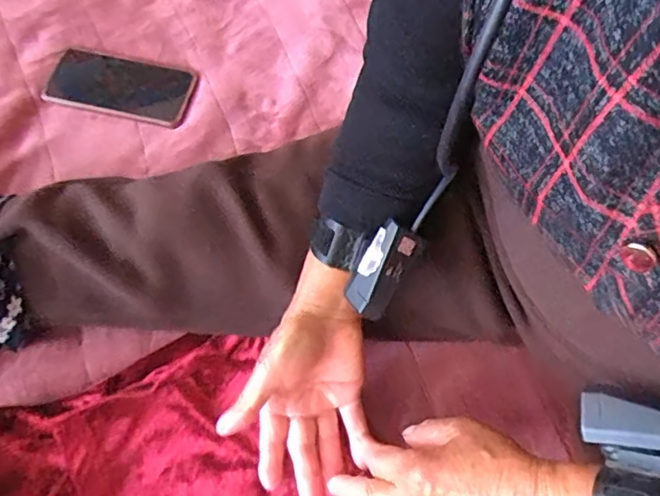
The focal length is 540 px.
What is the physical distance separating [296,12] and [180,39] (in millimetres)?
148

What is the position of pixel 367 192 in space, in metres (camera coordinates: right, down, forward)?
(0.028, -0.041, 0.393)

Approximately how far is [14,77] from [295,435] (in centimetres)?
54.1

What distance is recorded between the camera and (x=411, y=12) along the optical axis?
0.326 m

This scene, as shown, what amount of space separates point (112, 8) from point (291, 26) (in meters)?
0.232

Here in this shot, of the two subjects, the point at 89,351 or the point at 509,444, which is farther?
the point at 89,351

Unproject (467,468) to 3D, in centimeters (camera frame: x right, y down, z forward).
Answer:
(8.9, 14.1, 34.4)

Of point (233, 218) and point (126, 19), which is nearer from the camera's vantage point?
point (233, 218)

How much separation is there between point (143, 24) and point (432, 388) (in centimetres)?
55.9

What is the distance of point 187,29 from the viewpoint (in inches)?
26.23

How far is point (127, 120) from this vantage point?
630 millimetres

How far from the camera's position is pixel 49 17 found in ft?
2.258

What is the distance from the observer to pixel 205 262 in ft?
1.530

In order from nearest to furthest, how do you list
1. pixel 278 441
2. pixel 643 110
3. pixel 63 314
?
1. pixel 643 110
2. pixel 278 441
3. pixel 63 314

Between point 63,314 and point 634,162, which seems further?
point 63,314

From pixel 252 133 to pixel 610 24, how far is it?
0.454 metres

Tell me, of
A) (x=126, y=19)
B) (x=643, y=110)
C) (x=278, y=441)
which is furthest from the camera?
(x=126, y=19)

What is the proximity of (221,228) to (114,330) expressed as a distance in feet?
0.518

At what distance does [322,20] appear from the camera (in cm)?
66.4

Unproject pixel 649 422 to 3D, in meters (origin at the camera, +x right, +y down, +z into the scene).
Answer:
(0.183, 0.100, 0.303)

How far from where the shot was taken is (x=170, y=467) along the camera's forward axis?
484mm

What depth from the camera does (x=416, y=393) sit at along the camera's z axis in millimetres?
492

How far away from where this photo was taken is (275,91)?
2.061 ft
